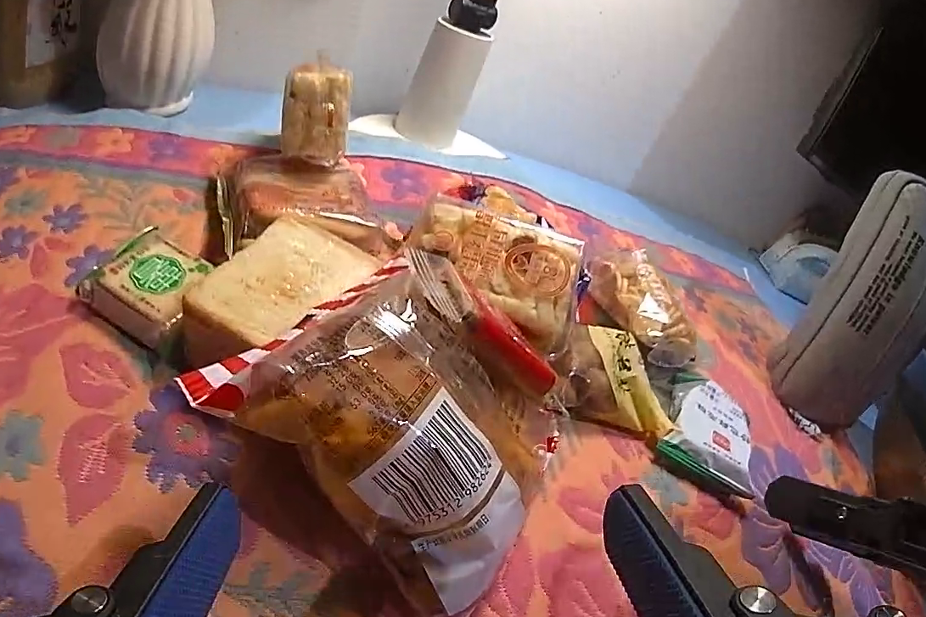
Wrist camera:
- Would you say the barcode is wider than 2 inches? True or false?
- false
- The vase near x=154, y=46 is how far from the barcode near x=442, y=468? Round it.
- 13 inches
